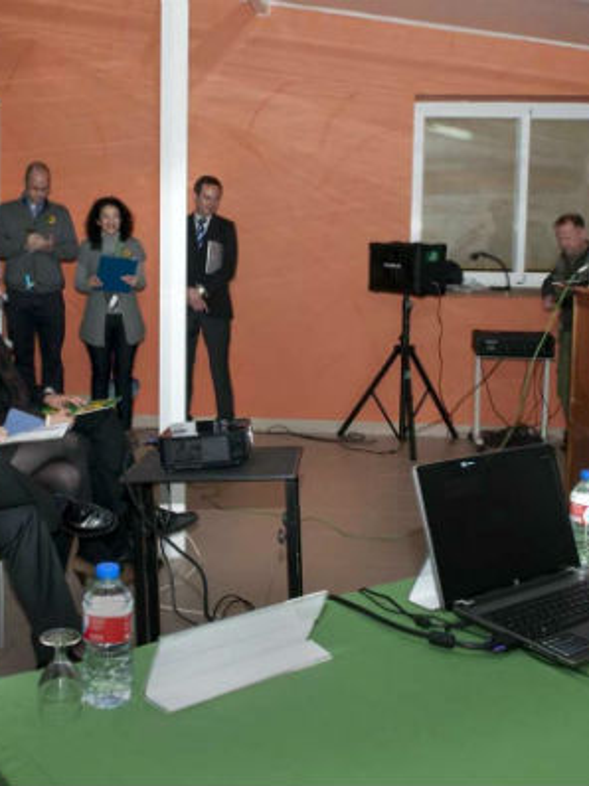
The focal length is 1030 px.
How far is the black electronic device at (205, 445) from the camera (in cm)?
283.2
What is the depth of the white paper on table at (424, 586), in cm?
179.5
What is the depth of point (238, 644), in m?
1.471
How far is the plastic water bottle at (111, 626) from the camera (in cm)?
147.3
